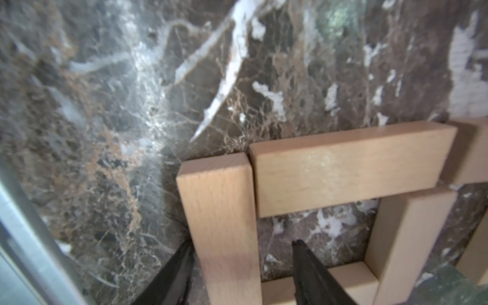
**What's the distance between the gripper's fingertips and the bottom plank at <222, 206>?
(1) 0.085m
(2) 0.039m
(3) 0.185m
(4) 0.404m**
(2)

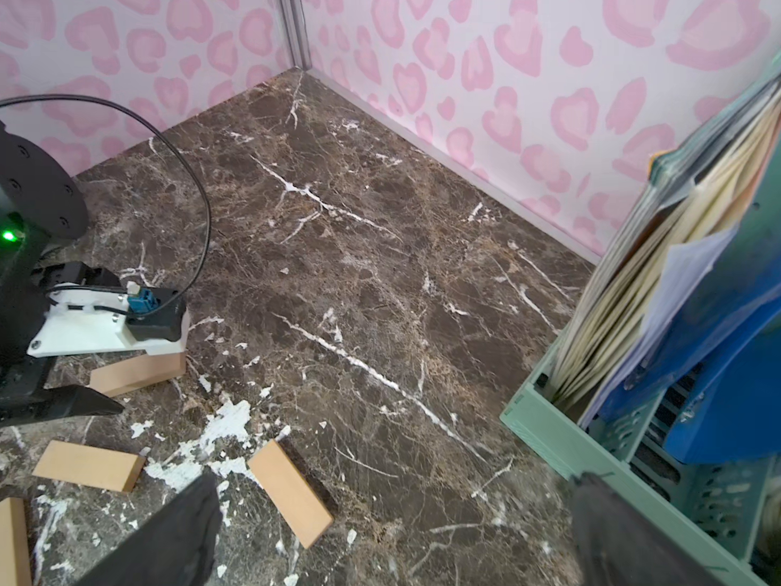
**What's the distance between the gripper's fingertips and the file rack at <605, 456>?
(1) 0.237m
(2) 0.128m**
(1)

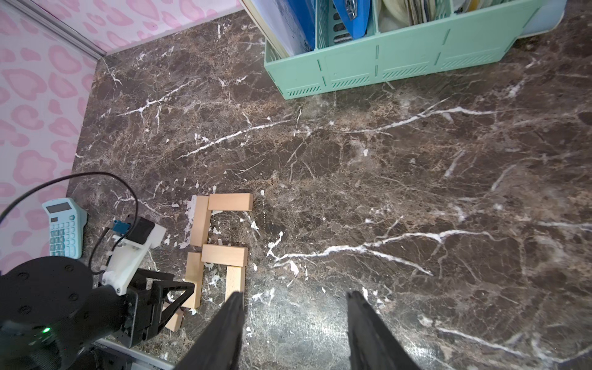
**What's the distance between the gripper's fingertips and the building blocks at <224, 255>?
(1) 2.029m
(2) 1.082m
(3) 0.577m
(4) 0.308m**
(4)

